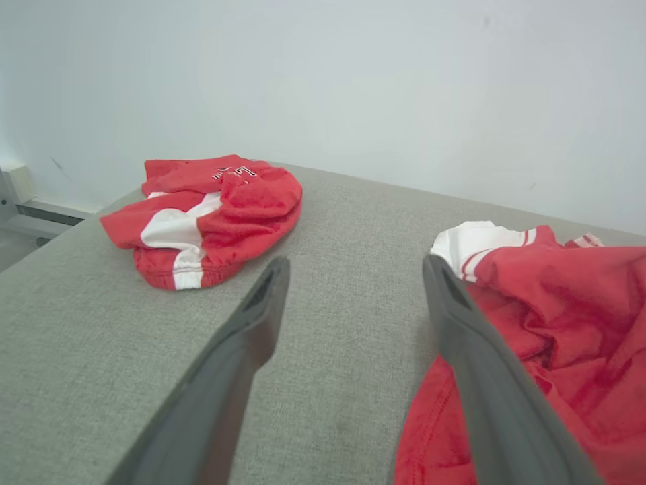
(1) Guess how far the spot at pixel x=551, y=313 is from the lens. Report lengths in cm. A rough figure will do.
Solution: 20 cm
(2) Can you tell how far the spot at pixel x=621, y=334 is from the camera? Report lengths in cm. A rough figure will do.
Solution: 20 cm
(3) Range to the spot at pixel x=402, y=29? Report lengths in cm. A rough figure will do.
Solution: 54 cm
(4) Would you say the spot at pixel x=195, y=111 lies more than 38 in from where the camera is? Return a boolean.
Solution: false
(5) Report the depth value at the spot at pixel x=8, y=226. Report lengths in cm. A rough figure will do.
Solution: 78 cm
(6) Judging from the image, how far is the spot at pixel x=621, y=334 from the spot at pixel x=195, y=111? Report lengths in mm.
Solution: 744 mm
